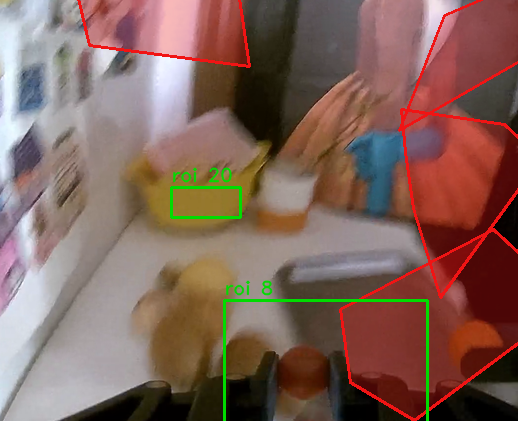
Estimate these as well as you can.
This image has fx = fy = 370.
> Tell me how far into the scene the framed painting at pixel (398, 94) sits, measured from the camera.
roughly 0.797 m
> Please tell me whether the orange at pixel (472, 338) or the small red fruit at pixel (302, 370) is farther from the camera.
the orange
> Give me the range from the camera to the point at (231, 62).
roughly 0.594 m
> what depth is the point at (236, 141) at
roughly 0.567 m
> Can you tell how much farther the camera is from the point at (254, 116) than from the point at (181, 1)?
roughly 0.287 m
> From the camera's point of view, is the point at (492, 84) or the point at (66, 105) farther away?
the point at (492, 84)
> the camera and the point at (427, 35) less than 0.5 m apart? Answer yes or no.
no
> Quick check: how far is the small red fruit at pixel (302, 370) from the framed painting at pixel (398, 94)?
roughly 0.818 m
